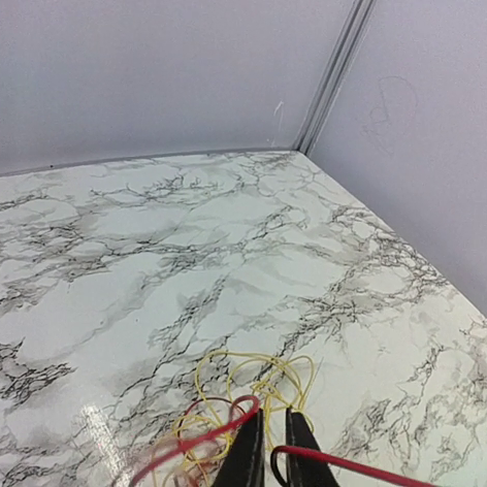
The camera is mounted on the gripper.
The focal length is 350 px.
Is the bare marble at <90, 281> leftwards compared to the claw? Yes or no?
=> Yes.
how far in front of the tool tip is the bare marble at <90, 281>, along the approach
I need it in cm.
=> 21.5cm.
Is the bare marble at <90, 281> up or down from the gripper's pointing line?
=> Down.
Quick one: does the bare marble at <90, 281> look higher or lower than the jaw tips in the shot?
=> Higher.
